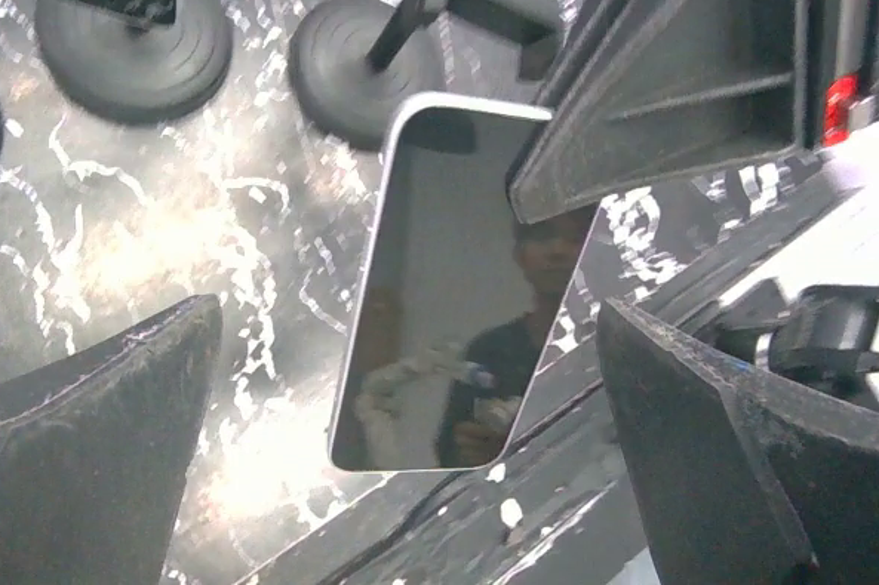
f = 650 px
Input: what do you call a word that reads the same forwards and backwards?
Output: it's called a palindrome.
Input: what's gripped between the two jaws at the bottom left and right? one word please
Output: nothing
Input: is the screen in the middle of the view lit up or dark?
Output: the screen is dark and showing reflections.
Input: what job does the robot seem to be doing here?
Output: reaching for a phone
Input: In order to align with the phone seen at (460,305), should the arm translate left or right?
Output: Right.
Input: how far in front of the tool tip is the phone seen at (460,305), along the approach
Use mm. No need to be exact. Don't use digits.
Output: Thirty-four millimetres.
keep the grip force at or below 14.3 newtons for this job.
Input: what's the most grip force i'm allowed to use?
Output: the grip force limit is 14.3 newtons.
